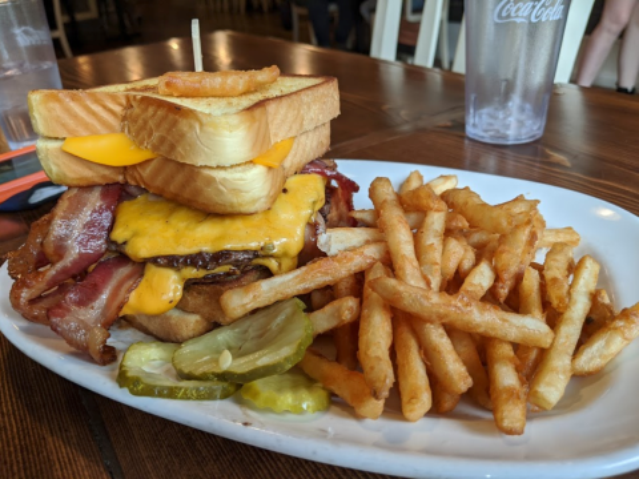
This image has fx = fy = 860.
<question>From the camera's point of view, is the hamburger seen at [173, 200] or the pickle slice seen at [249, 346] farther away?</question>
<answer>the hamburger</answer>
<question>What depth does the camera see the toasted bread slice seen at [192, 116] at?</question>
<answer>36.2 cm</answer>
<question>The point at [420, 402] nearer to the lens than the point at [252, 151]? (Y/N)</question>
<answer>Y</answer>
